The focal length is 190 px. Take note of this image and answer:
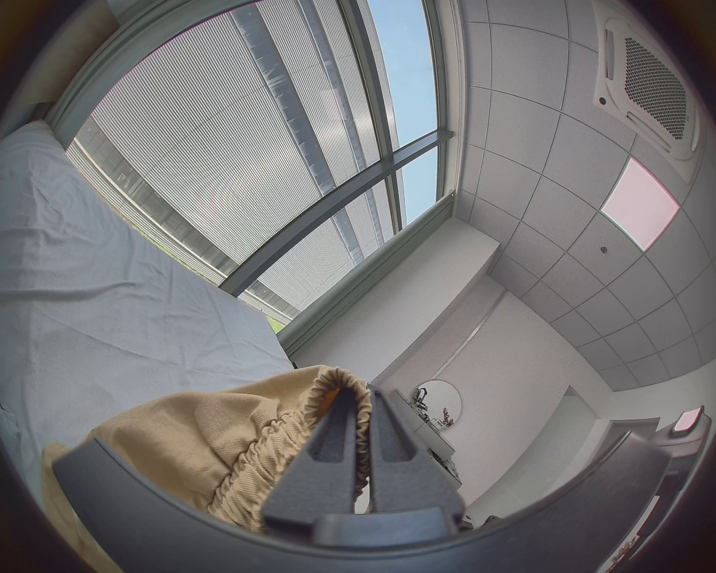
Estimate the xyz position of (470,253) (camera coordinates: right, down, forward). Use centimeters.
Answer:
(145.4, -42.1, 223.8)

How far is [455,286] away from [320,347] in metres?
1.668

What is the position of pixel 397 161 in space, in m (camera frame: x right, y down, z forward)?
(0.349, -1.067, 1.463)

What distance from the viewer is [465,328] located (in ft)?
8.070

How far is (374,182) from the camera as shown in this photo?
1444 mm

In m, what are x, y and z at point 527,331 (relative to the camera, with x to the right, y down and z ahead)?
(2.500, 0.654, 2.222)

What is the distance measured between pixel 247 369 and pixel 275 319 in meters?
0.930

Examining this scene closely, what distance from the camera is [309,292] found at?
1776mm

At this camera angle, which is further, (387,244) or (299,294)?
(387,244)

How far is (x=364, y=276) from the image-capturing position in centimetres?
199.7

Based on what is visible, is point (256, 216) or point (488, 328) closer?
point (256, 216)

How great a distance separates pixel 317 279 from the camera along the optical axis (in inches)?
69.07

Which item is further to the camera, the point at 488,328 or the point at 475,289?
the point at 475,289

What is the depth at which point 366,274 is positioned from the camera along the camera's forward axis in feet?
6.566

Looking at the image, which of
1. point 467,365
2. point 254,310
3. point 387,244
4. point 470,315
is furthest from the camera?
point 470,315

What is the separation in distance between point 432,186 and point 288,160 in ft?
5.933

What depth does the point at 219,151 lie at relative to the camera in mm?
742

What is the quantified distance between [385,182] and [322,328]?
158.5 centimetres

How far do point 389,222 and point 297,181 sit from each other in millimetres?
1101

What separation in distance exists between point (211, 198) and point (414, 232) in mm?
1966

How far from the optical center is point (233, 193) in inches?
37.18

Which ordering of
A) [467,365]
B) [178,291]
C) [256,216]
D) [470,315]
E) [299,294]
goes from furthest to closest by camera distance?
1. [470,315]
2. [467,365]
3. [299,294]
4. [256,216]
5. [178,291]

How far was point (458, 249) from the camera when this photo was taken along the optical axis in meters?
2.298
